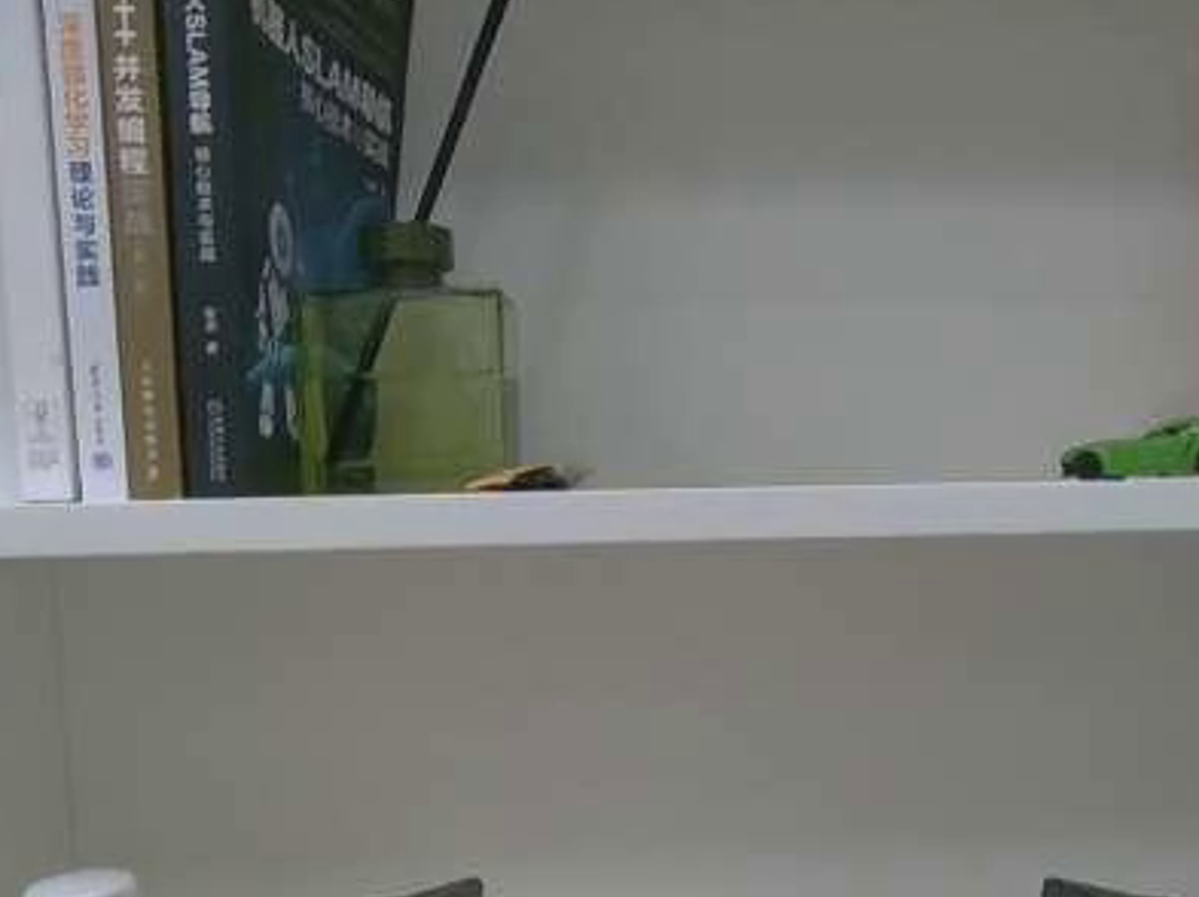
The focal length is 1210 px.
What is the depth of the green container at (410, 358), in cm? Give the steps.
True span ~ 9.0 cm
Endpoints: (299, 362), (510, 355)
Apparent span = sqrt((510 - 299)**2 + (362 - 355)**2) = 211 px
Depth = focal length * true span / apparent span = 1210 * 9.0 / 211 = 51.6 cm
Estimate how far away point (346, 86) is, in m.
0.559
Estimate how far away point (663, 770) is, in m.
0.672
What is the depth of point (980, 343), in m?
0.658
